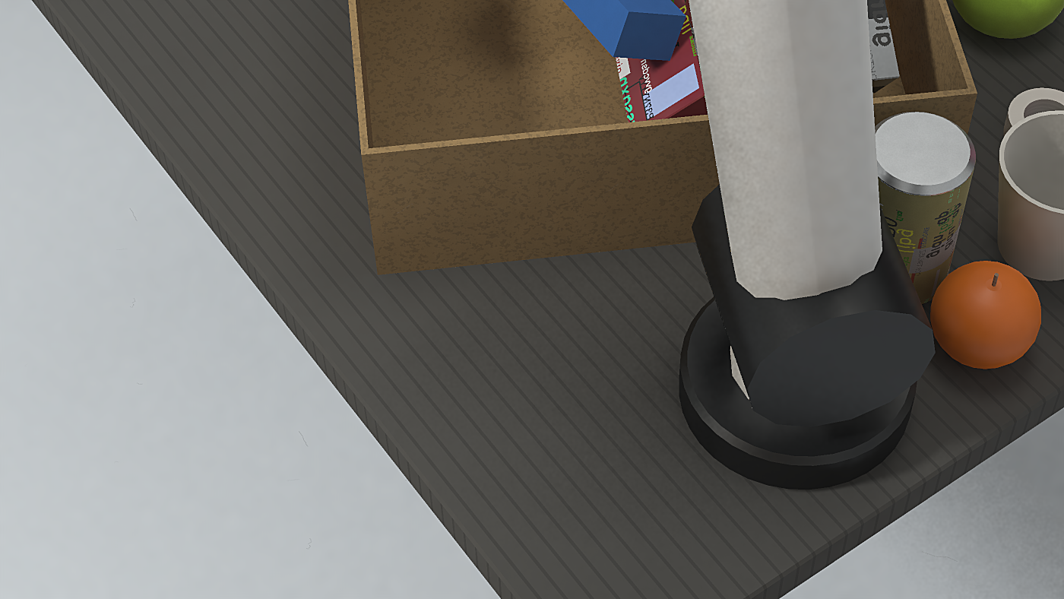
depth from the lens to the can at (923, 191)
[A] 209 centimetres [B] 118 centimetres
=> B
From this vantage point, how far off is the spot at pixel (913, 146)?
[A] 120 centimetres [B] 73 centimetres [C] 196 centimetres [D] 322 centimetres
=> A
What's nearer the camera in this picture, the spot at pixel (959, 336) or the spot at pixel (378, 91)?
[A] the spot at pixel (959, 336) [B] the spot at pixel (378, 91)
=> A
